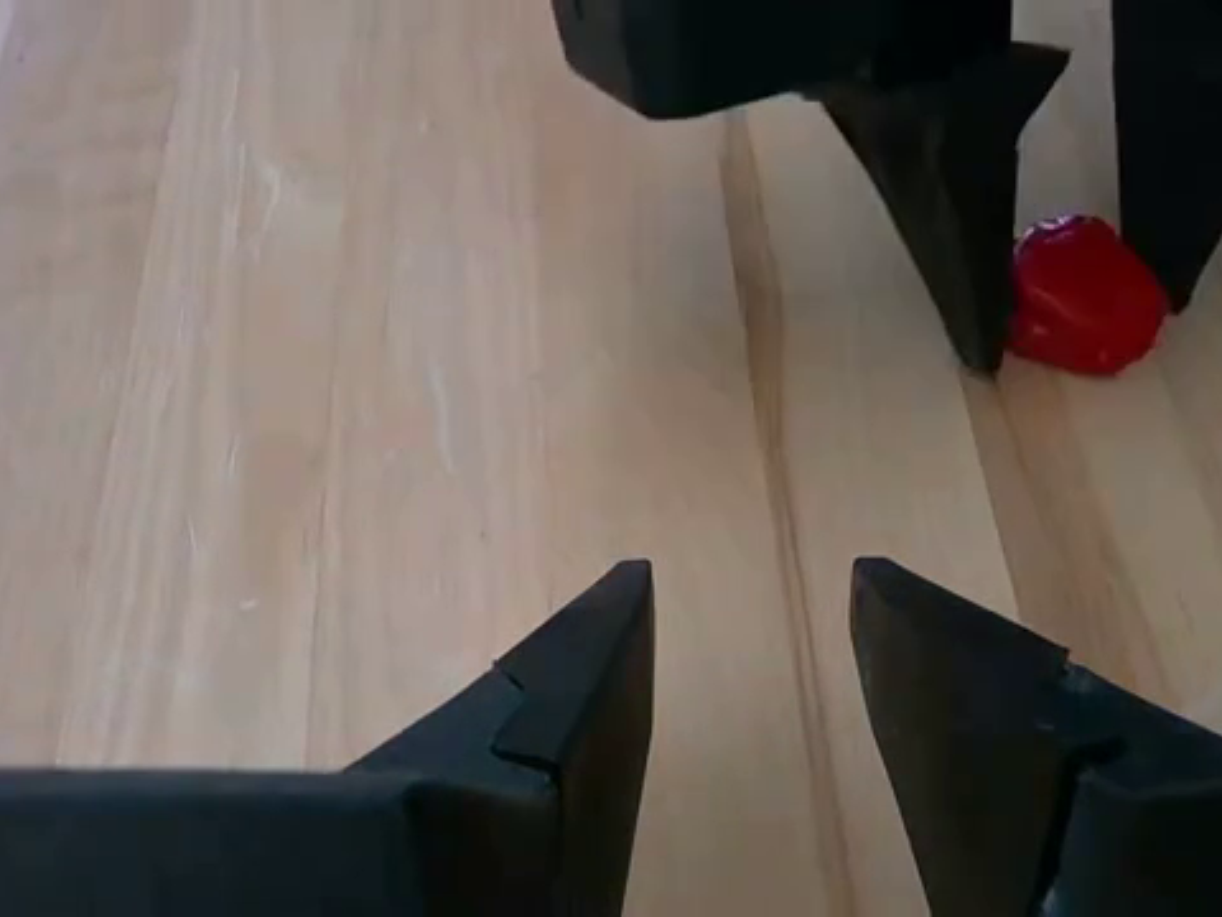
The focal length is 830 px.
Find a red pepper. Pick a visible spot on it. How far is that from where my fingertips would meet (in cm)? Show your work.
Where the fingertips would meet: pixel (749, 612), depth ≈ 11.0 cm
Red pepper: pixel (1093, 304), depth ≈ 17.3 cm
Forward = object depth - fingertip depth = 17.3 - 11.0 = 6.3 cm
Right of the fingertips ≈ 7.8 cm
Down from the fingertips ≈ -5.3 cm
Distance = sqrt(forward^2 + right^2 + down^2) = sqrt(6.3^2 + 7.8^2 + (-5.3)^2) = 11.3 cm
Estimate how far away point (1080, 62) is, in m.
0.23
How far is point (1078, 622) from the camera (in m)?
0.16
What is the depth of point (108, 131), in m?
0.21
